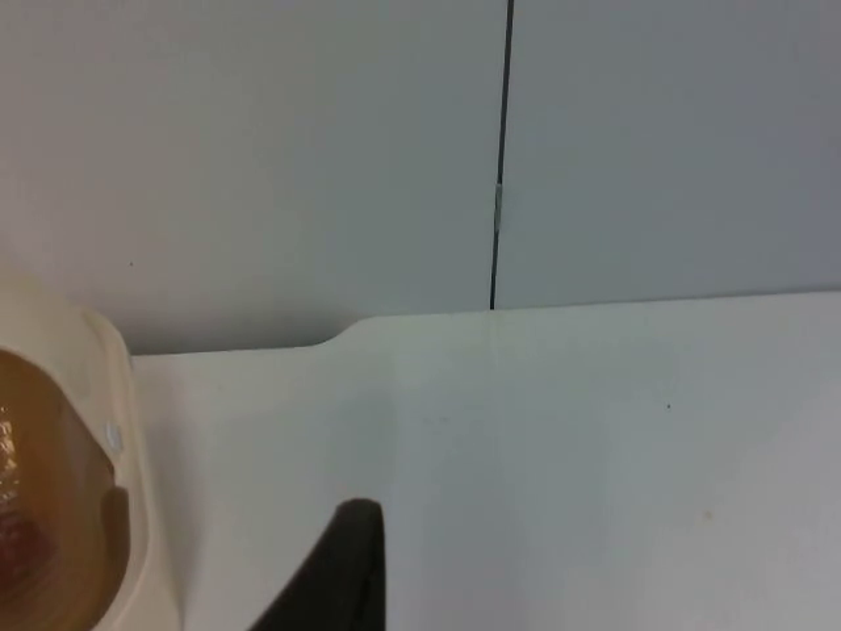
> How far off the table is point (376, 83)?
231 mm
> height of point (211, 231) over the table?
110 mm
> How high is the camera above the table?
525 mm
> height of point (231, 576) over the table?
0 mm
